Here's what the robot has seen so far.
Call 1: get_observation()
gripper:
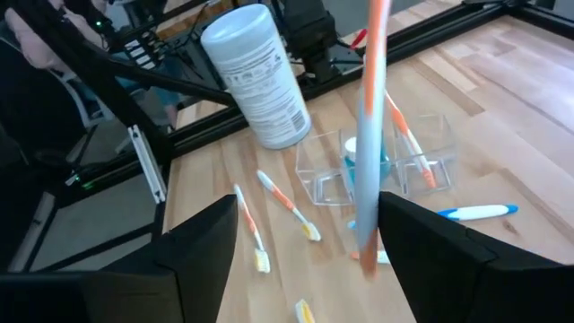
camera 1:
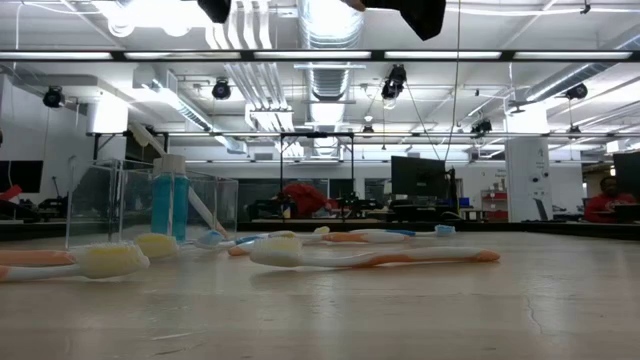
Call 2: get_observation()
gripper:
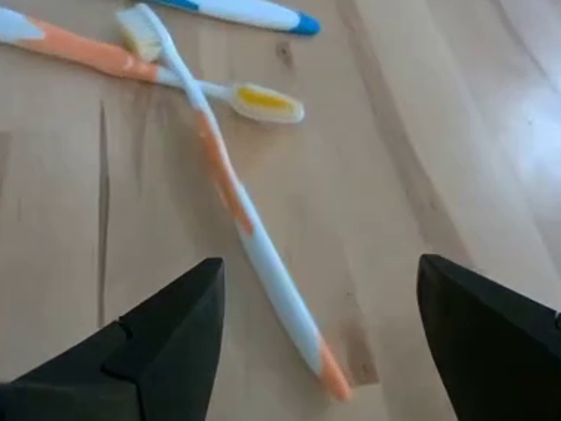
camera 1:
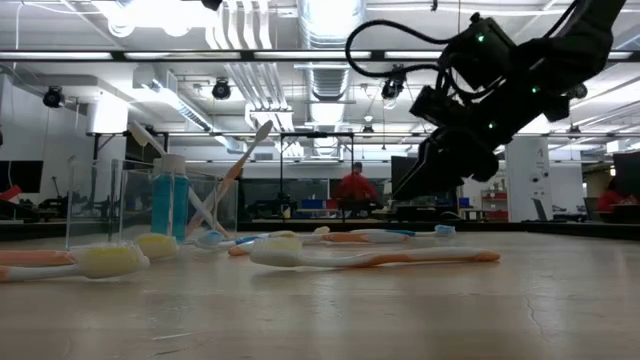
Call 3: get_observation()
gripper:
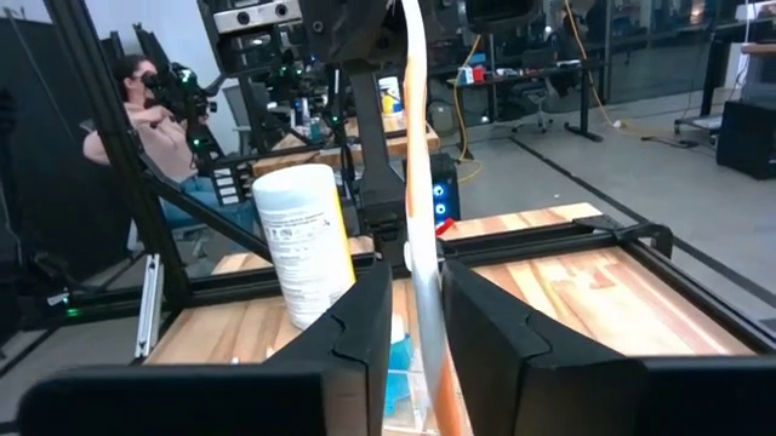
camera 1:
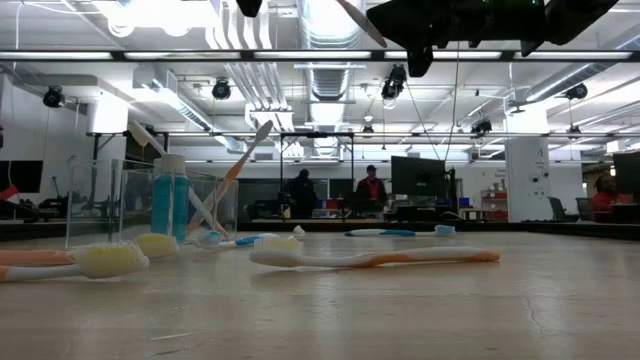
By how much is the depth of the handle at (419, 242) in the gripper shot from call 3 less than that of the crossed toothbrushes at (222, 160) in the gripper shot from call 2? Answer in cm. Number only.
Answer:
7.5
